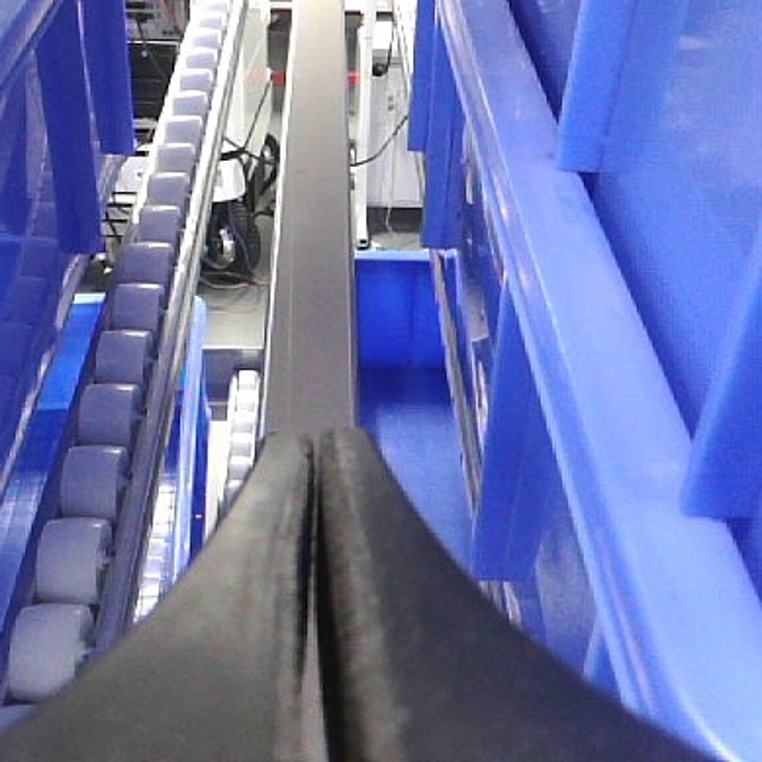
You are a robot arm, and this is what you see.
Q: In the direction the gripper is pointing, how far off is the dark rail at (318,175)? Use m.
A: 0.409
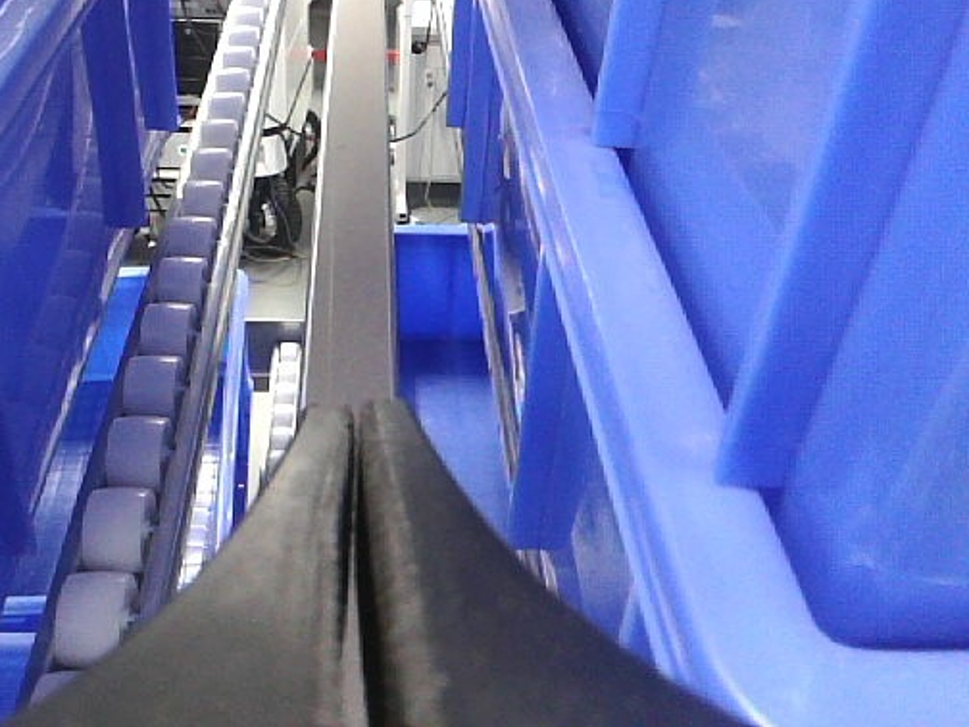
Q: In the direction the gripper is pointing, how far off is the roller track at (183,325)? Use m.
A: 0.294
